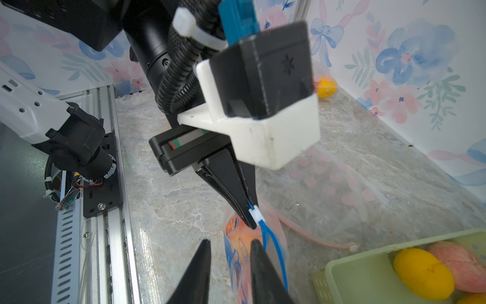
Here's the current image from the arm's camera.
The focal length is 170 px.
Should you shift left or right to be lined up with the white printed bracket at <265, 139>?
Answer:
Right, no doubt.
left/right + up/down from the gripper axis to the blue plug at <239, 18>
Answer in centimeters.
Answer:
Move the gripper 0.2 centimeters right and 10.0 centimeters up.
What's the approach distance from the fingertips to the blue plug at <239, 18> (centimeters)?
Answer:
0.9 centimeters more.
